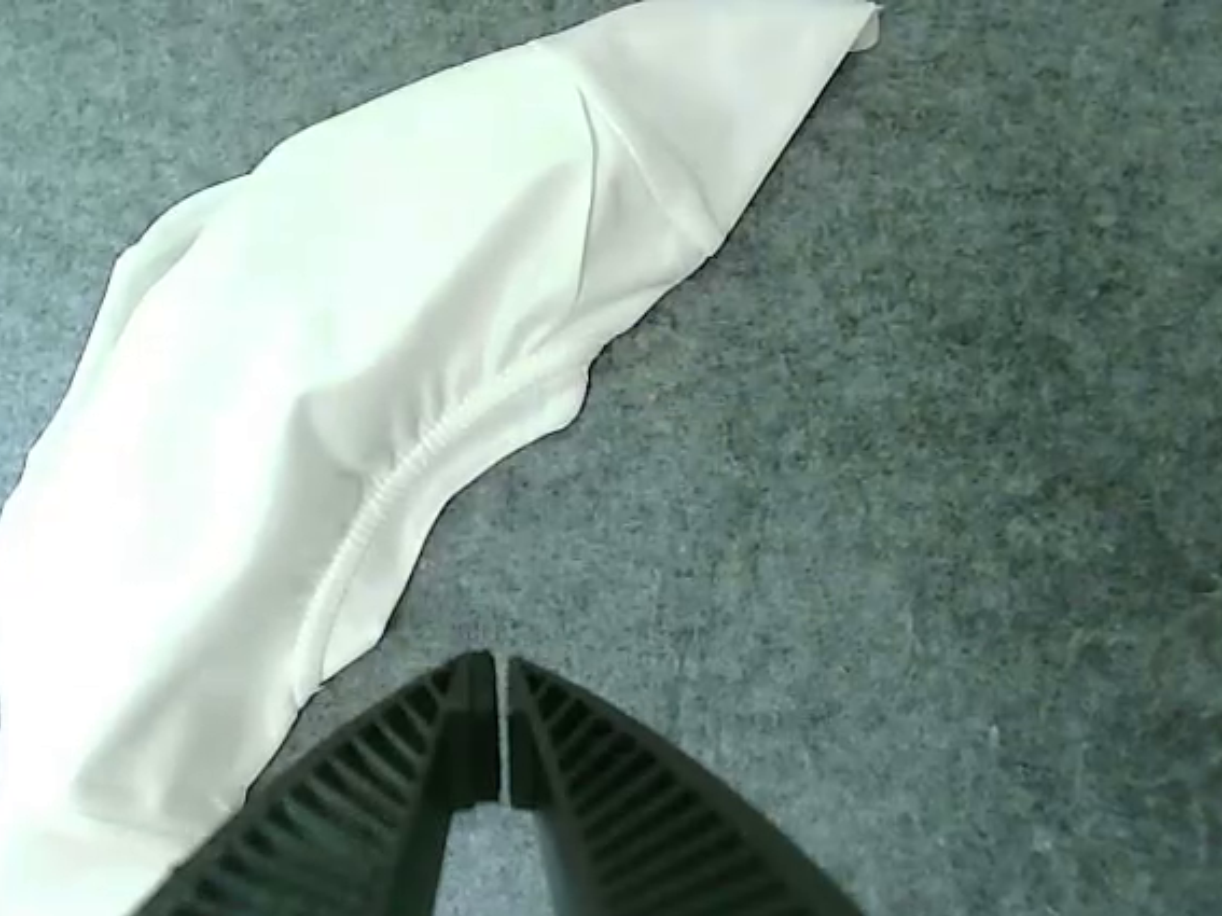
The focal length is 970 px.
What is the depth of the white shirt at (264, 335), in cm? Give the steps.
Physical size ≈ 11.9 cm
Edges: (146, 233), (451, 496)
Size in pixels = √((451 - 146)² + (496 - 233)²) = 403 px
Distance = focal length × physical size / size in pixels = 970 × 11.9 / 403 = 28.6 cm
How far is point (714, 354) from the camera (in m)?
0.30
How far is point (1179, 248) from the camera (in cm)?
27.8
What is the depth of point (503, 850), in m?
0.30
